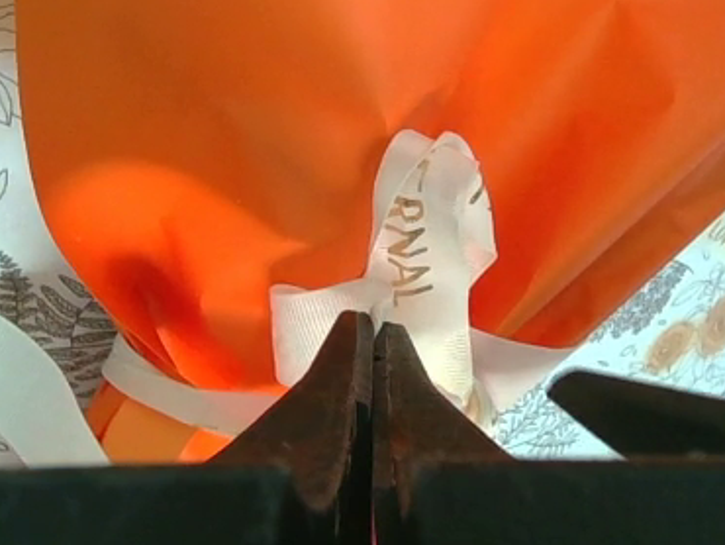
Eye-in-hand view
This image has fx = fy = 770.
Pick the farther one: the spot at pixel (488, 69) or the spot at pixel (63, 97). Answer in a sentence.
=> Between the spot at pixel (488, 69) and the spot at pixel (63, 97), the more distant from the lens is the spot at pixel (488, 69).
Measure the spot at pixel (271, 108) to the spot at pixel (63, 97), straight line. Answer in a sentence.
=> The real-world distance between the spot at pixel (271, 108) and the spot at pixel (63, 97) is approximately 1.7 inches.
Could you estimate how far the spot at pixel (234, 304) is from the camera? Answer in a sentence.
=> From the viewpoint of this photo, the spot at pixel (234, 304) is 7.1 inches away.
What's the depth of the spot at pixel (240, 291) in this frame? Answer in a sentence.
=> From where the picture was taken, the spot at pixel (240, 291) is about 7.1 inches away.
Quick one: depth of the spot at pixel (375, 100)? Answer in a sentence.
=> Measured from the camera, the spot at pixel (375, 100) is 6.5 inches away.
Range to the spot at pixel (71, 312)? Answer in a sentence.
=> From the viewpoint of this photo, the spot at pixel (71, 312) is 8.0 inches away.
